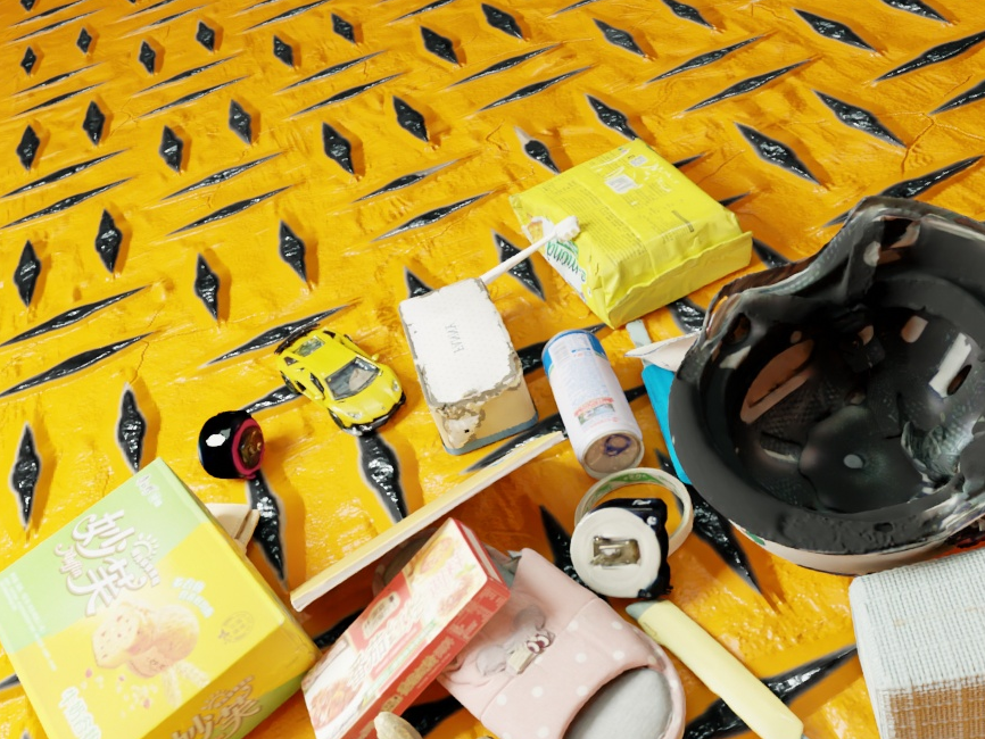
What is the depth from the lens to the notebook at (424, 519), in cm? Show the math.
Edge pixels: (292, 602), (554, 432)
True size across the line of sight ≈ 22.3 cm
Apparent size = √((554 − 292)² + (602 − 432)²) = 312 px
Focal length ≈ 1040 px
Depth = focal length × true size / apparent size = 1040 × 22.3 / 312 = 74.3 cm
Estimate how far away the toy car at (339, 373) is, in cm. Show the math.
Edge pixels: (287, 337), (390, 418)
True size across the line of sight ≈ 11.7 cm
Apparent size = √((390 − 287)² + (418 − 337)²) = 131 px
Depth = focal length × true size / apparent size = 1040 × 11.7 / 131 = 92.9 cm
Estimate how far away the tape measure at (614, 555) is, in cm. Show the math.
Edge pixels: (620, 498), (620, 598)
True size across the line of sight ≈ 6.8 cm
Apparent size = 598 − 498 = 100 px
Depth = focal length × true size / apparent size = 1040 × 6.8 / 100 = 70.7 cm
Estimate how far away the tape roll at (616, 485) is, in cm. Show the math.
Edge pixels: (582, 496), (691, 533)
True size across the line of sight ≈ 8.4 cm
Apparent size = √((691 − 582)² + (533 − 496)²) = 115 px
Depth = focal length × true size / apparent size = 1040 × 8.4 / 115 = 76.0 cm
